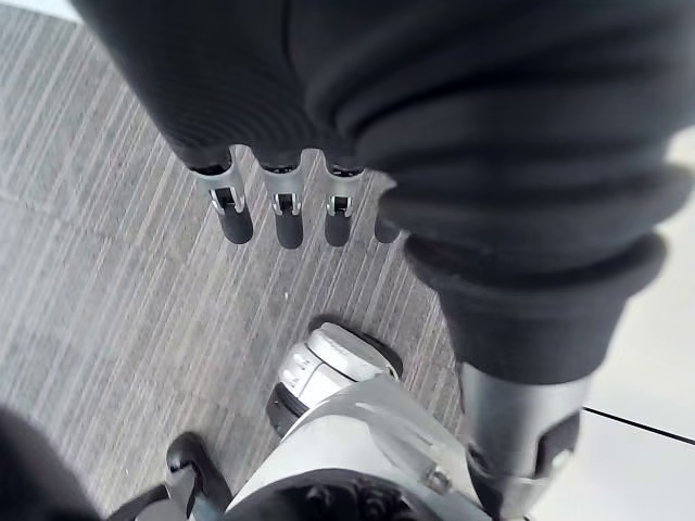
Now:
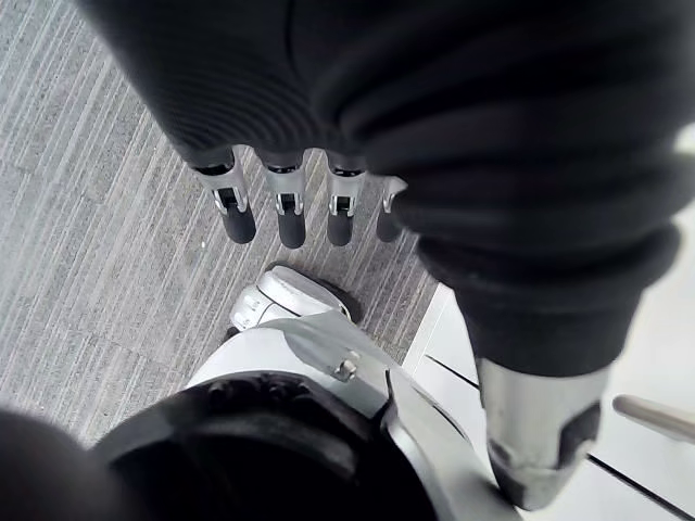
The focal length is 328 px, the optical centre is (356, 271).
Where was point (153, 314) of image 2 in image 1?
[240, 367]
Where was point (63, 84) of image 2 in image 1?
[140, 152]
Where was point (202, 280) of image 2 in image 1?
[287, 330]
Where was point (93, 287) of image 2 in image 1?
[179, 344]
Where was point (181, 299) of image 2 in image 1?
[267, 349]
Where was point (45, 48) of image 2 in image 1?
[119, 118]
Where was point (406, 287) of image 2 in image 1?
hidden
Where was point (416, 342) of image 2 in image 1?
hidden
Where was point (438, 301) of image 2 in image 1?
hidden
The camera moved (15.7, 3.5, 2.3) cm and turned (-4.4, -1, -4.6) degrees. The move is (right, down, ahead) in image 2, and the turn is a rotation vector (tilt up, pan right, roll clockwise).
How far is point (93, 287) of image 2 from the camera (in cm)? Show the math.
In image 1: (179, 344)
Lens distortion: small
Without the rotation = (179, 344) rotated by (4.4, 1, 4.6) degrees = (184, 304)
Disparity in x = 184 − 93 = 91 px
Pixels from centre = 184 − 356 = -172 px
Depth = (focal length × move right − pixels from centre × move ahead) / disparity = (328 × 15.7 − (-172) × 2.3) / 91 = (5149.6 − (-395.6)) / 91 = 5545.2 / 91 = 60.9 cm
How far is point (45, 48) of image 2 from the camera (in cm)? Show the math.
In image 1: (119, 118)
Lens distortion: too large to triangulate
Depth ≈ 59.4 cm
